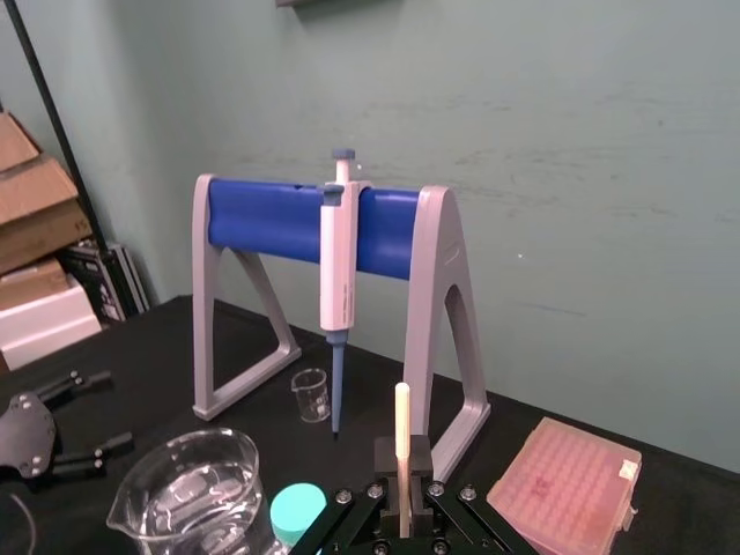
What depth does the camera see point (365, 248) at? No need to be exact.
378 mm

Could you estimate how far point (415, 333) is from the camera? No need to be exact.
357 mm

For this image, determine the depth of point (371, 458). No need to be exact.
465 mm

